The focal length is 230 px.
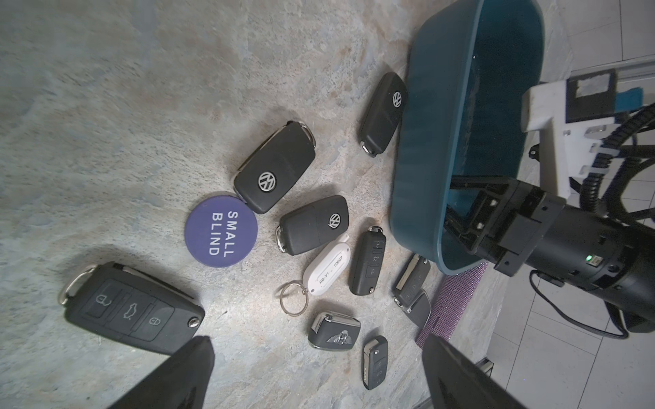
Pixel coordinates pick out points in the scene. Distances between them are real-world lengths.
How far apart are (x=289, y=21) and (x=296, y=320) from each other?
0.221m

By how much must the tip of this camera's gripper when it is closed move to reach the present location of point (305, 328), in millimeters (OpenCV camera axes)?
(-13, 52, 124)

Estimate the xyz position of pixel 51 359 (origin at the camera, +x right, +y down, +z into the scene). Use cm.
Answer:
(-14.2, 7.2, 12.0)

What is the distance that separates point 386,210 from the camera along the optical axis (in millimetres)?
256

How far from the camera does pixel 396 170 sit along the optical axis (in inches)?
9.46

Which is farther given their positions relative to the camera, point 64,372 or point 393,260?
point 393,260

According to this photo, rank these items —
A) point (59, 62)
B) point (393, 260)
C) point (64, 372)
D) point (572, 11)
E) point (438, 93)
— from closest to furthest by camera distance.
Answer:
point (59, 62)
point (64, 372)
point (438, 93)
point (393, 260)
point (572, 11)

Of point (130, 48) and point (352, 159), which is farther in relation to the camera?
point (352, 159)

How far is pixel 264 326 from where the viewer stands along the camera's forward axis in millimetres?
192

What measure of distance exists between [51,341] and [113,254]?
49mm

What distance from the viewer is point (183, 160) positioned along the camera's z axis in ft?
0.448

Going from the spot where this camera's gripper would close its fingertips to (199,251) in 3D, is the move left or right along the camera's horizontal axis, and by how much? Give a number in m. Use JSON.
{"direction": "left", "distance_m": 0.077}

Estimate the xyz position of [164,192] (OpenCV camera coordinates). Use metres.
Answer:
(-0.090, -0.012, 0.134)

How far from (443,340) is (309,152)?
0.131 m

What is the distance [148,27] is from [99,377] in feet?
0.607

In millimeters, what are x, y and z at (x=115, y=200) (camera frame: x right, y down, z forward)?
(-109, -7, 123)

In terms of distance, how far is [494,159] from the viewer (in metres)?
0.302

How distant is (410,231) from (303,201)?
0.113 m

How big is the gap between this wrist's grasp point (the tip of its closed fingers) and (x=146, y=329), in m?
0.103

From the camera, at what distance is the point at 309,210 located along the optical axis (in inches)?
7.09

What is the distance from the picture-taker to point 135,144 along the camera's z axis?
0.123m

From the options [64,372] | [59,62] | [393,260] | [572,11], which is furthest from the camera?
[572,11]

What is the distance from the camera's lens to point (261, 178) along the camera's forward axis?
0.150 m

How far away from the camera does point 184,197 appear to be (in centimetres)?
14.0

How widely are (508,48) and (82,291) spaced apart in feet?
1.376

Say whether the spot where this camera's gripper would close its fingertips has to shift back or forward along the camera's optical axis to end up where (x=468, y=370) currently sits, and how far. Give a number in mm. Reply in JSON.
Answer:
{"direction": "back", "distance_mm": 26}
